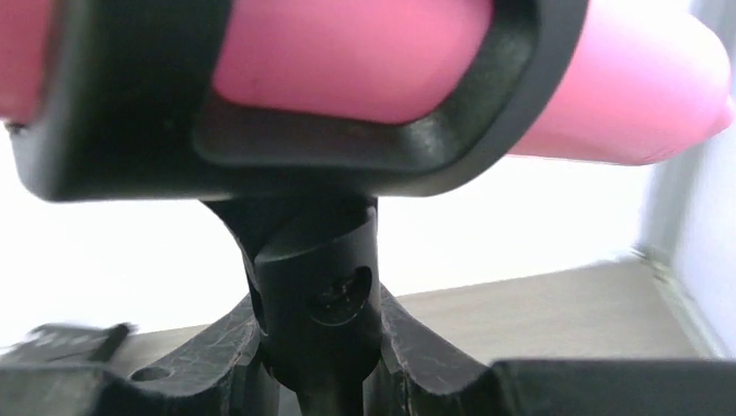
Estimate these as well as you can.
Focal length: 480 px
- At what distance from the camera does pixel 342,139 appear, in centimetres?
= 6.2
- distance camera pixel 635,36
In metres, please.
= 0.084
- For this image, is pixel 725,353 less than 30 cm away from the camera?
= No
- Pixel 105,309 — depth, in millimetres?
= 677
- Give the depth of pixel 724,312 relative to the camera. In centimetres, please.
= 49.5
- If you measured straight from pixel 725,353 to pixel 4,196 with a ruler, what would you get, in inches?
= 32.3
